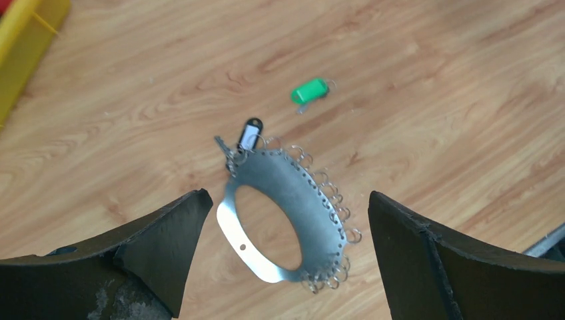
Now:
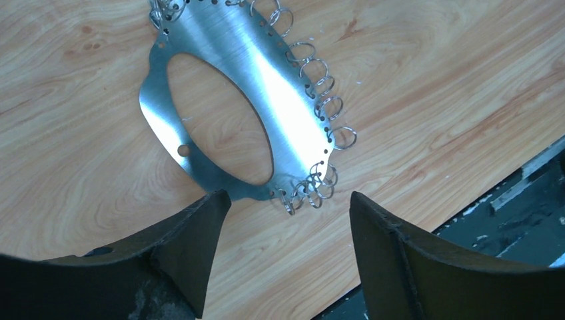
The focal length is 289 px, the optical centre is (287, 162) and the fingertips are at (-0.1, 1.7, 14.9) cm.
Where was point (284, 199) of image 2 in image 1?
[310, 281]
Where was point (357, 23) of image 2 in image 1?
[358, 155]
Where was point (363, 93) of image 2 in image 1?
[366, 201]
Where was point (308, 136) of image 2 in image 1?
[326, 235]
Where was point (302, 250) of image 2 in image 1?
out of view
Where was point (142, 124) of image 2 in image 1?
[218, 229]
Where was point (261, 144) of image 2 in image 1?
[293, 241]
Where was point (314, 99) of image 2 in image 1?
[329, 209]
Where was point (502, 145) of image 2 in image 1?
[495, 236]
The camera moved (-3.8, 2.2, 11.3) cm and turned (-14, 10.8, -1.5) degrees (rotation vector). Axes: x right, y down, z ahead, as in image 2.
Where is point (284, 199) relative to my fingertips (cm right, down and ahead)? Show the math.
In image 1: (310, 281)
Lens distortion: small
Without the rotation = (310, 281) rotated by (14, -10.8, 1.5) degrees = (253, 205)
Parallax in x = 253 - 284 = -31 px
Pixels from centre = 253 - 287 = -34 px
Depth = (focal length * move right - pixels from centre * move ahead) / parallax = (289 * (-3.8) - (-34) * 11.3) / (-31) = (-1098.2 - (-384.2)) / (-31) = -714 / (-31) = 23.0 cm
Right of the camera = (x - centre x) * depth / focal length = (284 - 287) * 23.0 / 289 = -0.2 cm
Down from the camera = (y - centre y) * depth / focal length = (199 - 162) * 23.0 / 289 = 2.9 cm
Offset = (right, down, depth) - fingertips = (-0.2, 2.9, 23.0) - (-0.1, 1.7, 14.9) = (-0.1, 1.2, 8.1) cm
If I closed now, would that point be between the fingertips? no
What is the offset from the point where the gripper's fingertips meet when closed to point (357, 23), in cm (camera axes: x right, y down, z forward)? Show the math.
In image 1: (358, 155)
Lens distortion: small
Without the rotation = (358, 155) rotated by (14, -10.8, 1.5) degrees = (304, 85)
Parallax in y = 85 - 23 = 62 px
Pixels from centre = 85 - 162 = -77 px
Depth = (focal length * move down - pixels from centre * move ahead) / parallax = (289 * 2.2 - (-77) * 11.3) / 62 = (635.8 - (-870.1)) / 62 = 1505.9 / 62 = 24.3 cm
Right of the camera = (x - centre x) * depth / focal length = (357 - 287) * 24.3 / 289 = 5.9 cm
Down from the camera = (y - centre y) * depth / focal length = (23 - 162) * 24.3 / 289 = -11.7 cm
Offset = (right, down, depth) - fingertips = (5.9, -11.7, 24.3) - (-0.1, 1.7, 14.9) = (6.0, -13.4, 9.4) cm
If I closed now, would that point be between the fingertips? no
